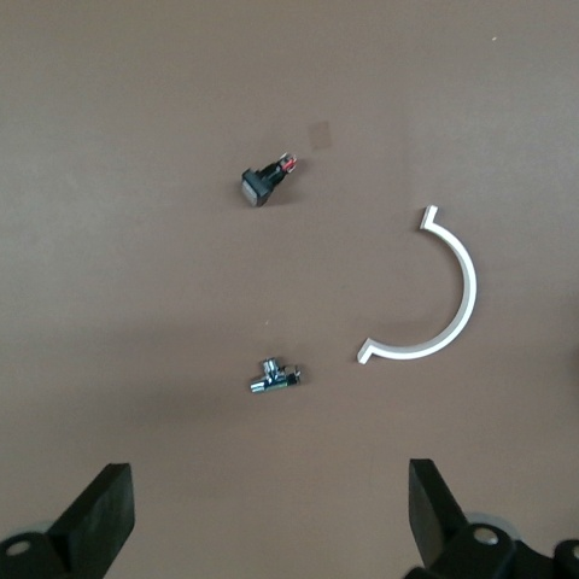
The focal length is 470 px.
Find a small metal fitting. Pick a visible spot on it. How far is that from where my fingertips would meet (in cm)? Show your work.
Where the fingertips would meet: at (273, 471), depth ≈ 16.4 cm
Small metal fitting: at (276, 376), depth ≈ 54.6 cm
Ahead = object depth − fingertip depth = 54.6 − 16.4 = 38.2 cm
Right of the fingertips ≈ -2.0 cm
Down from the fingertips ≈ 3.4 cm
Distance = √(ahead² + right² + down²) = √(38.2² + (-2.0)² + 3.4²) = 38.4 cm
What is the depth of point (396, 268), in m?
0.539
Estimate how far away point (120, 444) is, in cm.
58.1
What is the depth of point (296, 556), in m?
0.589
